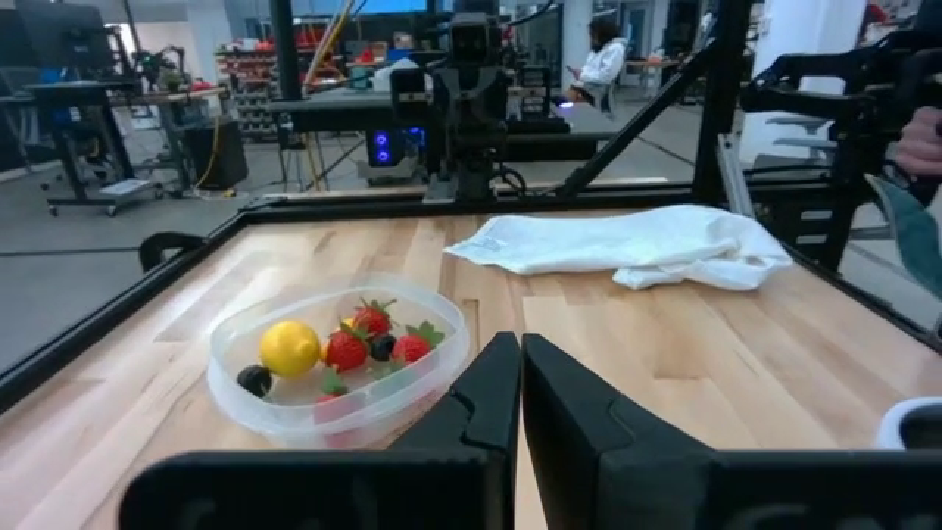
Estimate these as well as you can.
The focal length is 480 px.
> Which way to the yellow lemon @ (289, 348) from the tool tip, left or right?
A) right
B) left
B
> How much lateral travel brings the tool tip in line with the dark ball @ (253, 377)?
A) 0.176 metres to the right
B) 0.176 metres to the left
B
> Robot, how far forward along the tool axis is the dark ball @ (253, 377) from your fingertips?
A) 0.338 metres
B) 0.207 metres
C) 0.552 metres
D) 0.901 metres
B
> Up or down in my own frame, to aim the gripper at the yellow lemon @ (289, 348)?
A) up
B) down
B
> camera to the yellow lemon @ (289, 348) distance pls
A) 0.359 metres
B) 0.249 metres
A
